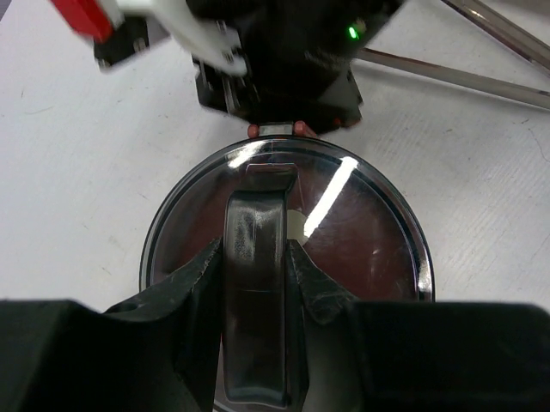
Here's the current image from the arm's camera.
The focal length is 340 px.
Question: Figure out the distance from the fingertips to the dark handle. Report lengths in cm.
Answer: 2.4

